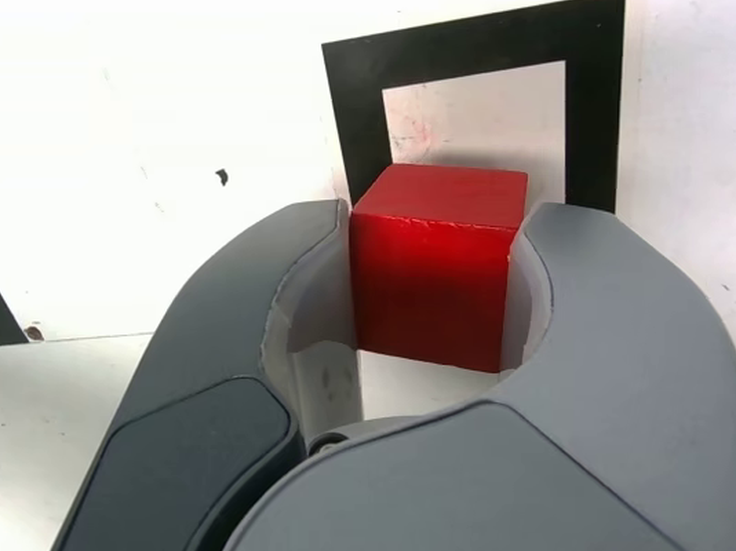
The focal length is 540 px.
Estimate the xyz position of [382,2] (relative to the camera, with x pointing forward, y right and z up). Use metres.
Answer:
(0.172, 0.005, 0.089)

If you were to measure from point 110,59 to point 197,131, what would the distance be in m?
0.039

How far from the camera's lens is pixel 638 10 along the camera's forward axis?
169 millimetres

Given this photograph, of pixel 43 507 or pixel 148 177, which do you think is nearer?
pixel 148 177

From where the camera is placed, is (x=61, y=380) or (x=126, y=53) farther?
(x=61, y=380)

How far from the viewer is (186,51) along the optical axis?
18.3 centimetres

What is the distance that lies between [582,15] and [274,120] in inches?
4.27

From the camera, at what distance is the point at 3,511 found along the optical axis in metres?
0.328

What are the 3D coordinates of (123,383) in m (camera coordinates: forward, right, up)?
(0.266, -0.122, -0.054)

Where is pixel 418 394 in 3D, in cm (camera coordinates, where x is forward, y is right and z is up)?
(25.0, 2.3, -5.5)

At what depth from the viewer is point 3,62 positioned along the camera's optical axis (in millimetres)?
189

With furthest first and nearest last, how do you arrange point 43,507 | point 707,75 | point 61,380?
point 43,507 → point 61,380 → point 707,75

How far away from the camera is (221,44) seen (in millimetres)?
181

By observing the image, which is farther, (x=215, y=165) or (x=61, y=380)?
(x=61, y=380)

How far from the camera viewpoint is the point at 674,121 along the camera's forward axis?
0.185 meters

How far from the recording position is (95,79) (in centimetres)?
19.0

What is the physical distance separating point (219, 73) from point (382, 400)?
159mm

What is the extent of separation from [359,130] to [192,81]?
2.46 inches

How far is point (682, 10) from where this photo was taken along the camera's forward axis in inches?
6.62

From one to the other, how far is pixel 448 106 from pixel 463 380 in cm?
12.1

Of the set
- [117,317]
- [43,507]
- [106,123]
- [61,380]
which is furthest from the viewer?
[43,507]

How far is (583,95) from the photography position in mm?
183

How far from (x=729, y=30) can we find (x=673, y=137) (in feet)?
0.116
